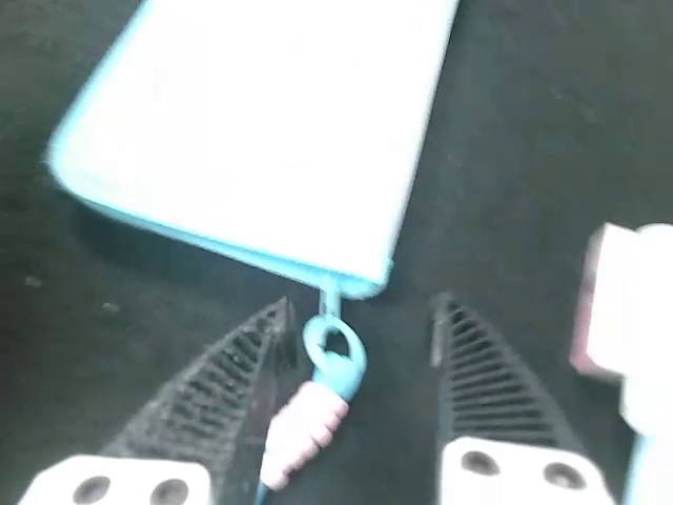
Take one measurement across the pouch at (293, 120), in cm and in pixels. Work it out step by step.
Real span: about 13.9 cm
Edge pixels: (95, 70), (419, 153)
Span in the image = sqrt((419 - 95)^2 + (153 - 70)^2) = 334 px
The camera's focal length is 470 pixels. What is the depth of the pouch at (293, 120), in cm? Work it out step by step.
Distance from the camera = focal length * real span / span in the image = 470 * 13.9 / 334 = 19.6 cm
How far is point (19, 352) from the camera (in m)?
0.15
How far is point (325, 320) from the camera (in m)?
0.17
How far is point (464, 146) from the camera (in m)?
0.21
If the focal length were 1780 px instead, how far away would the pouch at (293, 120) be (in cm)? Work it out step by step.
Distance from the camera = focal length * real span / span in the image = 1780 * 13.9 / 334 = 74.1 cm
